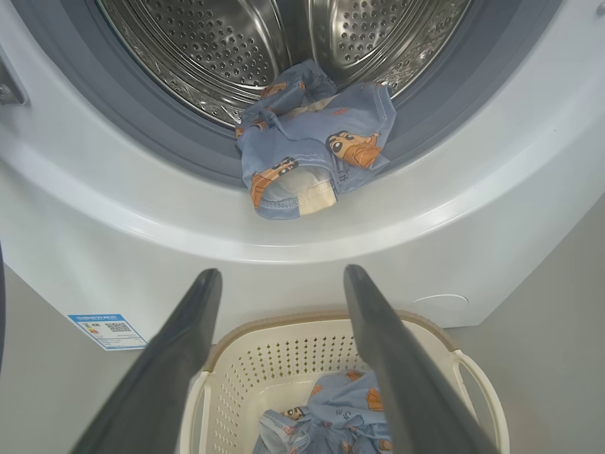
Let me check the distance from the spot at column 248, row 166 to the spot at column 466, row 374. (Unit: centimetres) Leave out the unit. 31.2
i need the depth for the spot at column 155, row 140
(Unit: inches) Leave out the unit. 8.7
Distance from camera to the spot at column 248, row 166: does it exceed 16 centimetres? Yep.
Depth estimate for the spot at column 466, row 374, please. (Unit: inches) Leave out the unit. 13.2
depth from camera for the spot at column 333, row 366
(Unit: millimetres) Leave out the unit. 428
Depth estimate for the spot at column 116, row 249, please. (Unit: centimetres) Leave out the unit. 27.5
